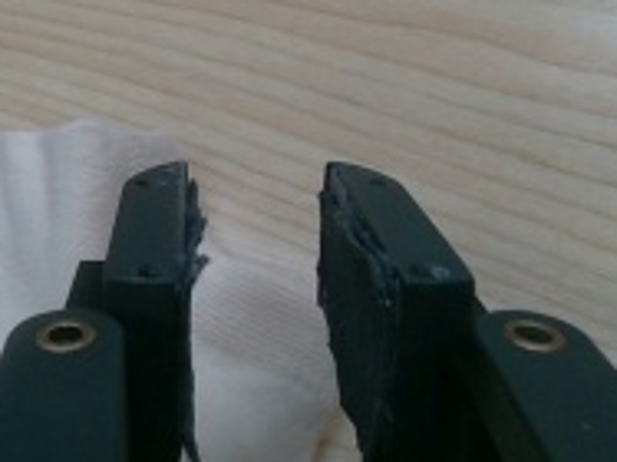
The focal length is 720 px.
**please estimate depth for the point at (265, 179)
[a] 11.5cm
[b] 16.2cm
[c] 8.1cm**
[b]

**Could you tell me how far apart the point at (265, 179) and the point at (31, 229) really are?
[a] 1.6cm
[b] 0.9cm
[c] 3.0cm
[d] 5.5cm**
[d]

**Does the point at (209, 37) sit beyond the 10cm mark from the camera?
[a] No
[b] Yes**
[b]

